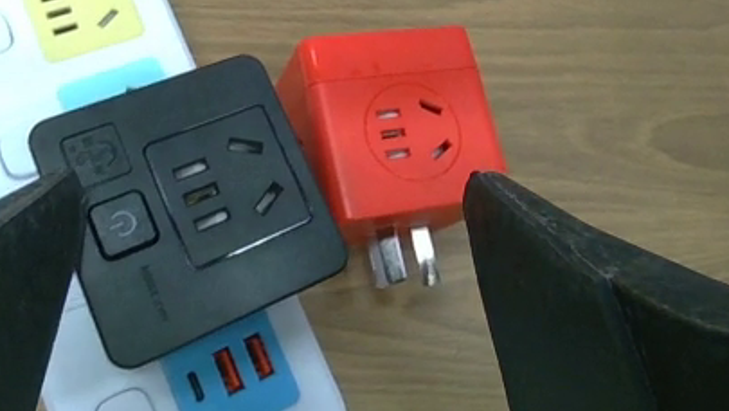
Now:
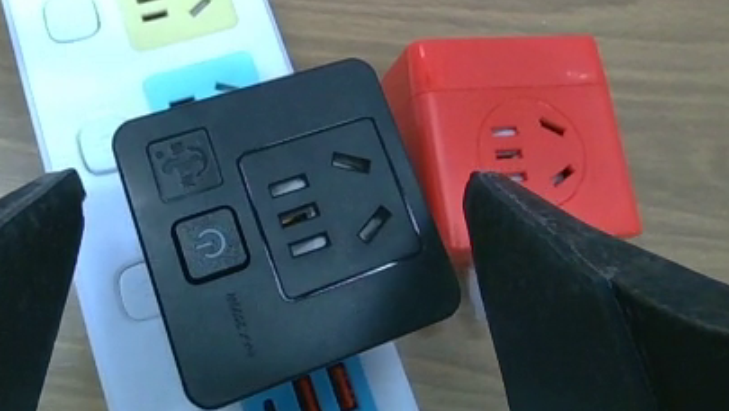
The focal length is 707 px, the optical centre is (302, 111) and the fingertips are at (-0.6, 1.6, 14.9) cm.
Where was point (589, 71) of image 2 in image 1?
[461, 57]
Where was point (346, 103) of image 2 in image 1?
[238, 94]
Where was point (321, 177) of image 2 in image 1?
[219, 160]
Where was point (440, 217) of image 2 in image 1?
[331, 191]
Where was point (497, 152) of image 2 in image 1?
[383, 132]
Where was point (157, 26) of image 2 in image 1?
[68, 38]
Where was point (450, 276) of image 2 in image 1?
[338, 241]
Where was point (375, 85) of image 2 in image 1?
[263, 77]
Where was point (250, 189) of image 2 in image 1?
[156, 174]
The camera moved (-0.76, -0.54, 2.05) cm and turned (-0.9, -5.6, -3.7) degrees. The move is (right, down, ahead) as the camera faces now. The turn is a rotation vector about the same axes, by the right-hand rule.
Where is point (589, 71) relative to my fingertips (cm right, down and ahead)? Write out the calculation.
Same point in image 1: (461, 57)
Lens distortion: small
Corrected for the turn = (461, 57) rotated by (0.9, 5.6, 3.7) degrees = (539, 57)
Shift in x = 539 − 589 = -50 px
Pixels from centre = 539 − 302 = 237 px
Depth = (focal length × move right − pixels from centre × move ahead) ÷ shift = (707 × (-0.76) − 237 × 2.05) ÷ (-50) = (-537.32 − 485.85) ÷ (-50) = -1023.17 ÷ (-50) = 20.5 cm
Right of the camera = (x − centre x) × depth ÷ focal length = (589 − 302) × 20.5 ÷ 707 = 8.3 cm
Down from the camera = (y − centre y) × depth ÷ focal length = (71 − 111) × 20.5 ÷ 707 = -1.2 cm
From the fingertips = (right, down, depth) − fingertips = (8.3, -1.2, 20.5) − (-0.6, 1.6, 14.9) = (8.9, -2.8, 5.6) cm
Between the fingers? no
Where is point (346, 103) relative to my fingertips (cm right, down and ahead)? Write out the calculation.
Same point in image 1: (238, 94)
Lens distortion: small
Corrected for the turn = (238, 94) rotated by (0.9, 5.6, 3.7) degrees = (309, 81)
Shift in x = 309 − 346 = -37 px
Pixels from centre = 309 − 302 = 7 px
Depth = (focal length × move right − pixels from centre × move ahead) ÷ shift = (707 × (-0.76) − 7 × 2.05) ÷ (-37) = (-537.32 − 14.35) ÷ (-37) = -551.67 ÷ (-37) = 14.9 cm
Right of the camera = (x − centre x) × depth ÷ focal length = (346 − 302) × 14.9 ÷ 707 = 0.9 cm
Down from the camera = (y − centre y) × depth ÷ focal length = (103 − 111) × 14.9 ÷ 707 = -0.2 cm
From the fingertips = (right, down, depth) − fingertips = (0.9, -0.2, 14.9) − (-0.6, 1.6, 14.9) = (1.5, -1.8, 0.0) cm
Between the fingers? maybe
